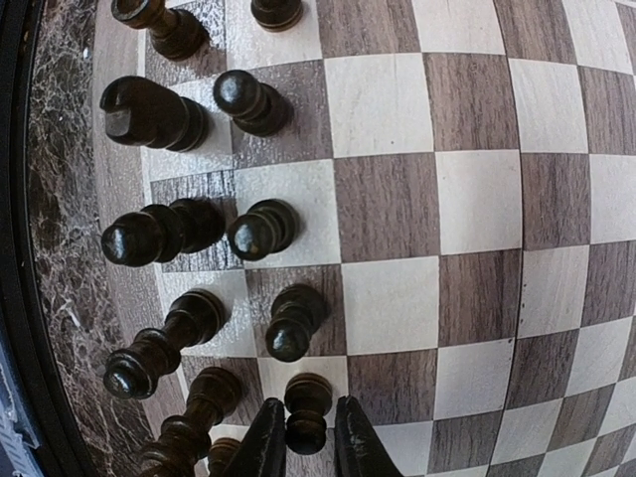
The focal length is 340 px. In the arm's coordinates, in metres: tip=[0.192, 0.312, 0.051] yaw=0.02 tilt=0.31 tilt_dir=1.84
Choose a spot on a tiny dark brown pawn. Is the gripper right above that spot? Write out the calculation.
Tiny dark brown pawn: at (308, 393)
Where the gripper would land: (312, 392)
Gap right in the picture ≈ -0.001 m
Gap up in the picture ≈ 0.004 m
Picture right, in the arm's axes = (cos(yaw), sin(yaw)) = (cos(0.02), sin(0.02)) = (1.000, 0.020)
Picture up, in the arm's axes = (-sin(yaw), cos(yaw)) = (-0.020, 1.000)
Move = gap right × picture right + gap up × picture up = -0.001 × (1.000, 0.020) + 0.004 × (-0.020, 1.000) = (-0.001, 0.004) m
Target = tip + move = (0.192, 0.312) + (-0.001, 0.004) = (0.191, 0.316) m
Length of the move = √((-0.001)² + 0.004²) = 0.004 m
Lined up (within 0.02 m)? 0.004 < 0.02, so yes
